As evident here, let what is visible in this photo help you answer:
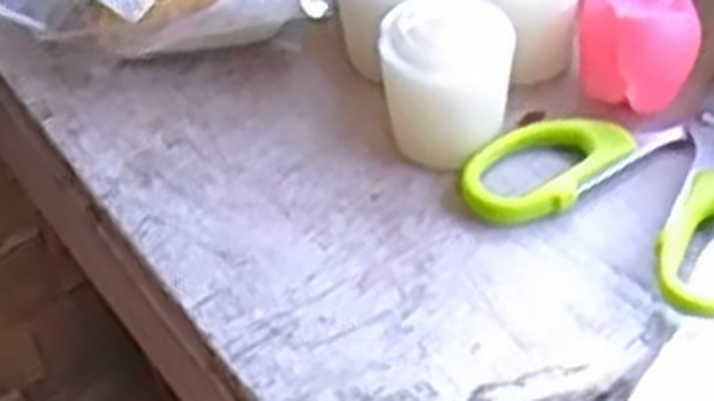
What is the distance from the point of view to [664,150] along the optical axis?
403 millimetres

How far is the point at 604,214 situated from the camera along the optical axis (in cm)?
39.1

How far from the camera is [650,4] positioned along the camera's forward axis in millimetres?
401

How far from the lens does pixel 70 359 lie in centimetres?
79.0

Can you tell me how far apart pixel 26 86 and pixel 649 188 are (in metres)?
0.198

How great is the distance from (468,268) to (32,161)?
0.145m

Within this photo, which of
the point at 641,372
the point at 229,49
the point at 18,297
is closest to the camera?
the point at 641,372

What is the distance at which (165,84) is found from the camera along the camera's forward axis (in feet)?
1.465

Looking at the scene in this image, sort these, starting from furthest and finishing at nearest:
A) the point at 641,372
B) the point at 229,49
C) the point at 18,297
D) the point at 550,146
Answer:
the point at 18,297 → the point at 229,49 → the point at 550,146 → the point at 641,372

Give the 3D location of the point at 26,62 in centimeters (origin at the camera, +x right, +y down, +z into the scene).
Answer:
(-10.5, -4.4, 45.0)

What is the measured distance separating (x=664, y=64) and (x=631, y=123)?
0.020 m

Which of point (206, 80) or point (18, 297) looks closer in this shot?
point (206, 80)

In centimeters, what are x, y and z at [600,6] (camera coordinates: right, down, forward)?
(7.2, -5.7, 40.6)

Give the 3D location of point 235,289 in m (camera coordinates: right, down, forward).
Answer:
(-0.033, 0.024, 0.386)

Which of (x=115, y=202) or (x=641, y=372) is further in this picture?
(x=115, y=202)

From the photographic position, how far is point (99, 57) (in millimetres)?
440

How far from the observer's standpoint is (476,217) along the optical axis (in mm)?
395

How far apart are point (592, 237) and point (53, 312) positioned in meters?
0.441

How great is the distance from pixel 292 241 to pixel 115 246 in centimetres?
5.4

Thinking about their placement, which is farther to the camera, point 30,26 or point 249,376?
point 30,26

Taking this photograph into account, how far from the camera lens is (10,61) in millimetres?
453

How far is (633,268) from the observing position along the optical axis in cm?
38.0

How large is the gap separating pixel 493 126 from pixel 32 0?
0.504 ft
